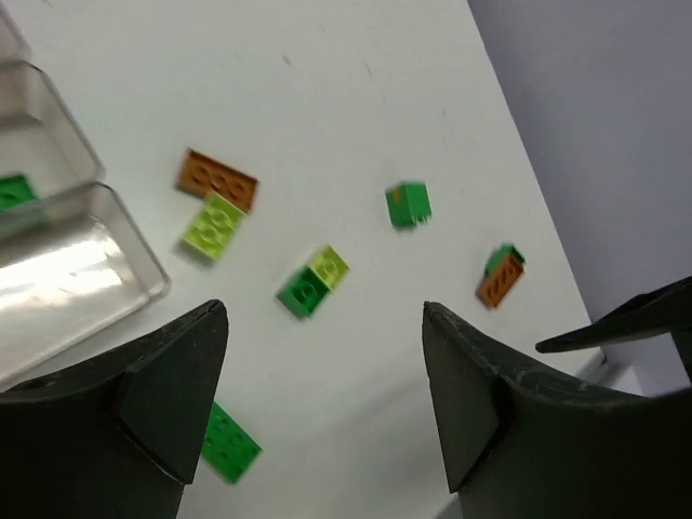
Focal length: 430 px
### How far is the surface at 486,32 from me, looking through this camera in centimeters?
approximately 71.7 centimetres

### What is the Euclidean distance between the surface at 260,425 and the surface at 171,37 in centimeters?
approximately 33.8 centimetres

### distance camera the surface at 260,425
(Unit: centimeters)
approximately 33.7 centimetres

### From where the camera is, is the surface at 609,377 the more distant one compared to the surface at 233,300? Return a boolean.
true

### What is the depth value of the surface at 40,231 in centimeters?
approximately 28.1 centimetres

